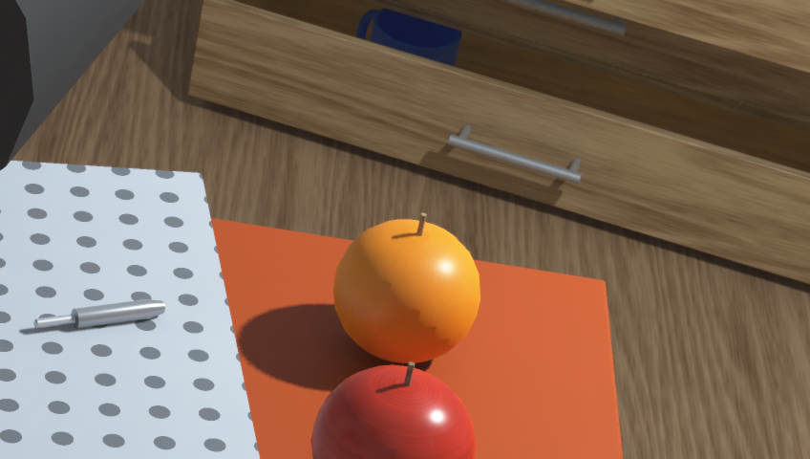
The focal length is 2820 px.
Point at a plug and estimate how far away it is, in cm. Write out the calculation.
Location: (106, 314)
Edge pixels: (33, 324), (164, 306)
Apparent size = √((164 - 33)² + (324 - 306)²) = 132 px
Actual size ≈ 5.8 cm
Distance = focal length × actual size / apparent size = 2820 × 5.8 / 132 = 123.9 cm
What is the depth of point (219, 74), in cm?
275.7
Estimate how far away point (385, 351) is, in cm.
119.4
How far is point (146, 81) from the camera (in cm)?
281.8
